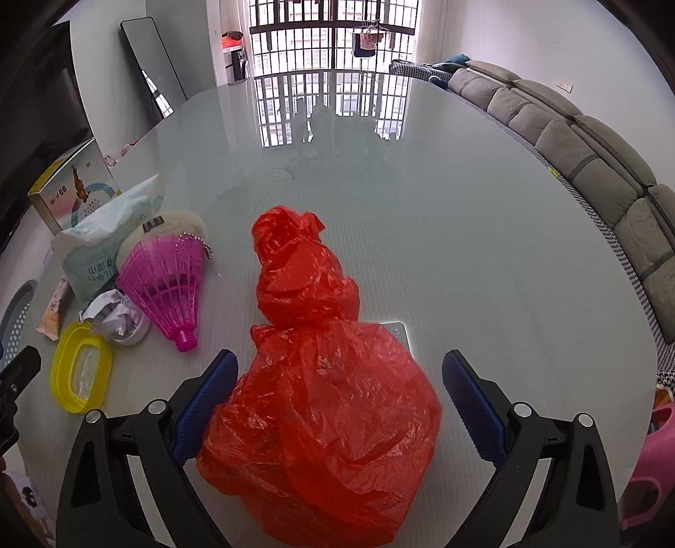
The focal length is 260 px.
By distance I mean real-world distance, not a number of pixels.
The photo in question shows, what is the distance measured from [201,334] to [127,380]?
6.9 centimetres

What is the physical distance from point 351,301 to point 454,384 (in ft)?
0.188

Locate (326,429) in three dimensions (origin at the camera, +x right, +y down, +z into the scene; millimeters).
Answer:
(-3, 42, 68)

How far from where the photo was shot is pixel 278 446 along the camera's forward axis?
0.065 meters

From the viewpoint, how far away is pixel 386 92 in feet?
1.594

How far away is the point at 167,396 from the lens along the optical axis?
123 millimetres

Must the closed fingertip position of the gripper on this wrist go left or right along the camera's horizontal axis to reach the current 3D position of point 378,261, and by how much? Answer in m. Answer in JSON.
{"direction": "right", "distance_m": 0.028}

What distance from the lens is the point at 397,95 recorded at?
0.476 m

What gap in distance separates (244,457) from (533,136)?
6.924 feet

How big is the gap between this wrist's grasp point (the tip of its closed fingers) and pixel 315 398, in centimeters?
5.6

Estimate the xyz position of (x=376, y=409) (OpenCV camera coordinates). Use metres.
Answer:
(0.012, 0.039, 0.075)

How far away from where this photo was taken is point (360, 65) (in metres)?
2.495

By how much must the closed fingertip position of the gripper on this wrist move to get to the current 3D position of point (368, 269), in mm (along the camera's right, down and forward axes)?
(20, -49, 51)

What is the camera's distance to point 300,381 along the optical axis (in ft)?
0.255

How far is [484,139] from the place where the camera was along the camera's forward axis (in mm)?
352

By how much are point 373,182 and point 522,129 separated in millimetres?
1961

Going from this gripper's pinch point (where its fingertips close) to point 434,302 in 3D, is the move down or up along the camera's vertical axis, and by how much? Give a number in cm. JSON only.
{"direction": "up", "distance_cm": 2.7}

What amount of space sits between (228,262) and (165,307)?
0.219ft

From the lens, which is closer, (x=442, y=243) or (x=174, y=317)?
(x=174, y=317)

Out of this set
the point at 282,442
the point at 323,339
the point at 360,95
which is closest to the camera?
the point at 282,442

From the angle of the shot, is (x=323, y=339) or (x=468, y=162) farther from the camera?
(x=468, y=162)

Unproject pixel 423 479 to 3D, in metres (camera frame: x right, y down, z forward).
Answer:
(0.045, 0.101, 0.103)

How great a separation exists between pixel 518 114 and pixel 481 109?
1.421 feet

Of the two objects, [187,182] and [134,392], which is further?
[187,182]

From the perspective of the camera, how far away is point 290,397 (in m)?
0.073

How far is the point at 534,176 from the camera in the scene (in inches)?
11.44

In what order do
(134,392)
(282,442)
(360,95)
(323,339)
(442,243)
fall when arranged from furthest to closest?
1. (360,95)
2. (442,243)
3. (134,392)
4. (323,339)
5. (282,442)
